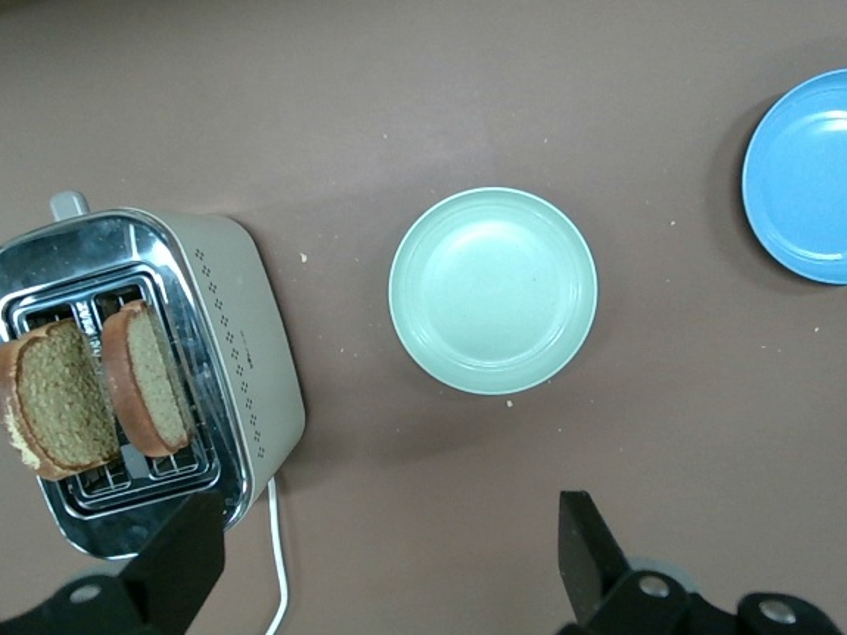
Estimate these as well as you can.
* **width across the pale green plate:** 20 cm
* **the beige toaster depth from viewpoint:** 46 cm
